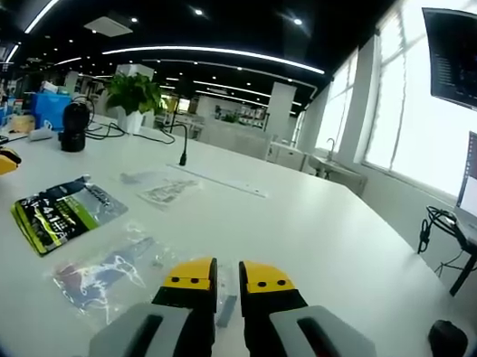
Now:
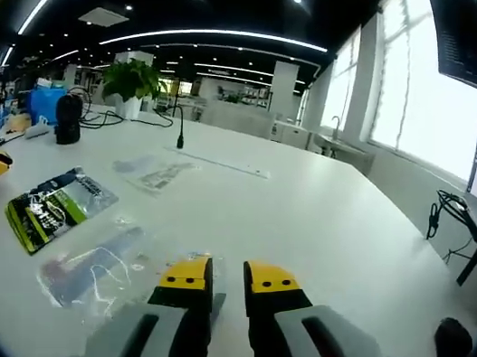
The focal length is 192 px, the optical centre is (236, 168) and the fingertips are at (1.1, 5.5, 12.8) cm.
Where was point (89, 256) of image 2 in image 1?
[102, 262]
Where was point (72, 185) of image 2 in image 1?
[82, 193]
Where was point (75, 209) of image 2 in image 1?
[86, 216]
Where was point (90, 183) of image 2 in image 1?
[100, 192]
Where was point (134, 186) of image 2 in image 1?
[142, 199]
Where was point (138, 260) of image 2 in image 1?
[151, 269]
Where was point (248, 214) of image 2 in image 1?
[250, 230]
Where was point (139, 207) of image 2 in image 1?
[149, 218]
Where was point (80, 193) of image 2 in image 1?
[90, 201]
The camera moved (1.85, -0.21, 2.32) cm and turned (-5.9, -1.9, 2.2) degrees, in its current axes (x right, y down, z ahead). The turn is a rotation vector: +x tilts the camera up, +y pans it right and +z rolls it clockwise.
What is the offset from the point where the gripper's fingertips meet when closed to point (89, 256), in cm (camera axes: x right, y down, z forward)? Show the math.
In image 1: (102, 262)
Lens distortion: too large to triangulate
Depth by eye ~ 13.5 cm
Right of the camera ~ -14.9 cm
Down from the camera ~ 8.9 cm
From the fingertips = (right, down, depth) - fingertips = (-14.9, 8.9, 13.5) - (1.1, 5.5, 12.8) = (-16.0, 3.4, 0.7) cm
If I closed now, would that point be between the fingertips? no
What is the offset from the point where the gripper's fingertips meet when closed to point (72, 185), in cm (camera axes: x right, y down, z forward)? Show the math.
In image 1: (82, 193)
Lens distortion: too large to triangulate
Depth by eye ~ 20.7 cm
Right of the camera ~ -24.4 cm
Down from the camera ~ 2.6 cm
From the fingertips = (right, down, depth) - fingertips = (-24.4, 2.6, 20.7) - (1.1, 5.5, 12.8) = (-25.5, -2.9, 7.9) cm
If I closed now, would that point be between the fingertips? no
